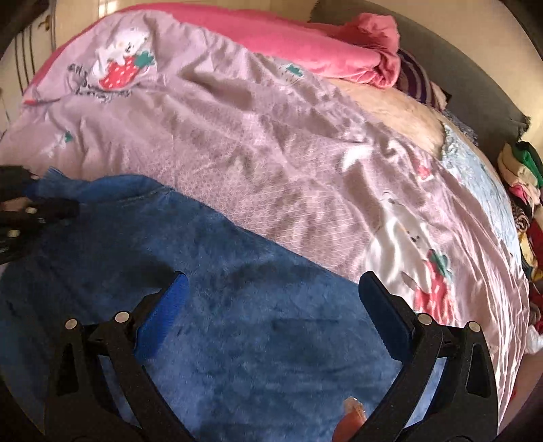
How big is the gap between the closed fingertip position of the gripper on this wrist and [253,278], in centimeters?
1.3

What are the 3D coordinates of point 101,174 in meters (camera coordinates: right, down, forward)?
(-0.167, -0.042, 0.154)

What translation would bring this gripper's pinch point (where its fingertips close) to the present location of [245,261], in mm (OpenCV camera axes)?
(-18, -8, 1)

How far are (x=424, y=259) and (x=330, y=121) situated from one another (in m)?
0.197

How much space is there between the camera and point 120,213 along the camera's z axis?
0.388ft

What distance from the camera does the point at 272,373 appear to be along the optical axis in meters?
0.101

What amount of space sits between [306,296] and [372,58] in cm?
85.8

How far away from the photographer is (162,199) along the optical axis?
12.6cm

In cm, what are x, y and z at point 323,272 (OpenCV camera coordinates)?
(3.7, 3.9, 13.9)

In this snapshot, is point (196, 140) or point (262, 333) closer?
point (262, 333)

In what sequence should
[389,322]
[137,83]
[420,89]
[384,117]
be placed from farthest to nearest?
[420,89] > [384,117] > [137,83] > [389,322]

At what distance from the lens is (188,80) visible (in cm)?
26.7

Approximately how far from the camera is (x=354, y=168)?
219mm

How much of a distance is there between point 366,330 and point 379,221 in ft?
0.347

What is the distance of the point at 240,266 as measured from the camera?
0.129 metres

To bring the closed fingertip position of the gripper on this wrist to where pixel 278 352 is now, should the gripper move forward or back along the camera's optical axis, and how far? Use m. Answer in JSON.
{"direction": "back", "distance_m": 0.021}

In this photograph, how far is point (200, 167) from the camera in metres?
0.175

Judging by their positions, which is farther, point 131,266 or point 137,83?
point 137,83

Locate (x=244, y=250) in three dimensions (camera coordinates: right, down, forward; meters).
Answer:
(-0.017, 0.022, 0.133)

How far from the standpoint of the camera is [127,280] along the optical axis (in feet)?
0.329

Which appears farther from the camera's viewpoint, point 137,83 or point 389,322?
point 137,83

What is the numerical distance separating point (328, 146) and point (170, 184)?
0.165 m

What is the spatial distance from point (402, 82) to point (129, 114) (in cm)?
123.3

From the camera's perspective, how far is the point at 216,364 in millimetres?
97

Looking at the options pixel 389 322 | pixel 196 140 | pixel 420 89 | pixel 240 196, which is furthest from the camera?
pixel 420 89

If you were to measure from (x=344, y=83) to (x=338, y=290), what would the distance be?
629 mm

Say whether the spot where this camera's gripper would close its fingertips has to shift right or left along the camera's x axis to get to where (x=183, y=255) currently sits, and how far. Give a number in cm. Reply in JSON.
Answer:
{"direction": "left", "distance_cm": 5.5}
